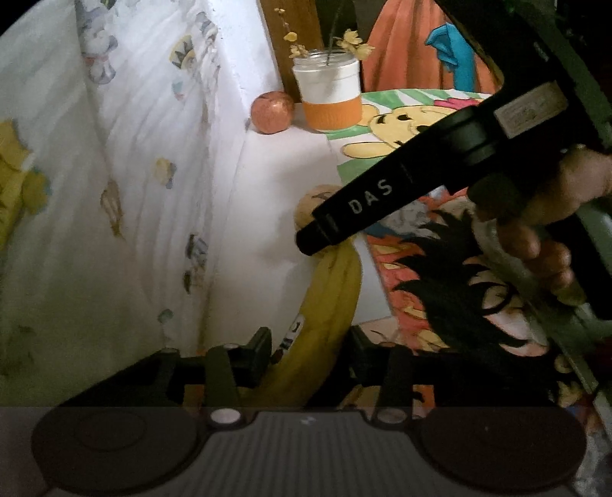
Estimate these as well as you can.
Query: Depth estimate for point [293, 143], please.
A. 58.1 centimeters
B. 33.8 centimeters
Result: B
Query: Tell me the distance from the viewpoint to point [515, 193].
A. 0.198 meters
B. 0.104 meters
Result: B
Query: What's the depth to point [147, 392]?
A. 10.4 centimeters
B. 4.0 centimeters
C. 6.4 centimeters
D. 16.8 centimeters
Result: C
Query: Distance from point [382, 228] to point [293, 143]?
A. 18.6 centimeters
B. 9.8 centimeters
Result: A
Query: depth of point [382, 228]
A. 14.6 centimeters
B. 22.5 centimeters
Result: B
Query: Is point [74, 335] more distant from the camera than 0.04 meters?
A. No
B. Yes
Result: B
